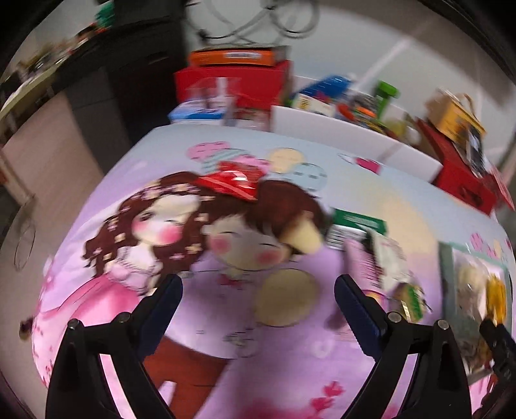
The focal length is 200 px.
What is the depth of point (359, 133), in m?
0.332
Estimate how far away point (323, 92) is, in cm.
47.6
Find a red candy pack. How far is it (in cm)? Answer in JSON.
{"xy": [235, 179], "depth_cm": 23.1}
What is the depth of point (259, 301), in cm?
18.7
